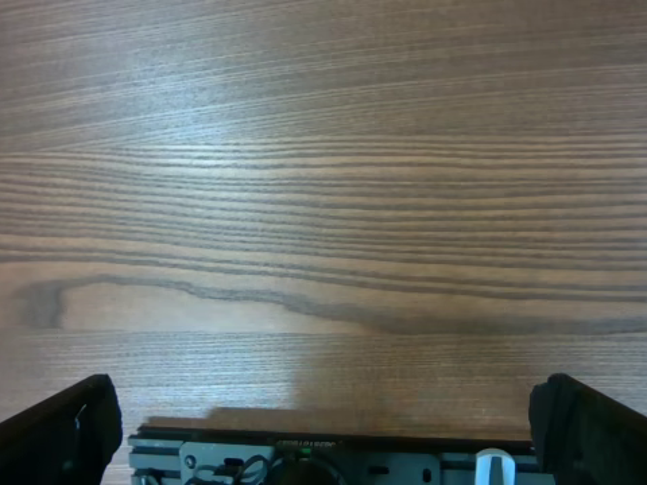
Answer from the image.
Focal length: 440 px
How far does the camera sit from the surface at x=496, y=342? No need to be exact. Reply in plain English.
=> Roughly 0.32 metres.
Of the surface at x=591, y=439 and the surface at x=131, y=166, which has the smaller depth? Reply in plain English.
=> Should be the surface at x=591, y=439.
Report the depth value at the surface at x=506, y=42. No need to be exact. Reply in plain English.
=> Its depth is about 0.30 metres.
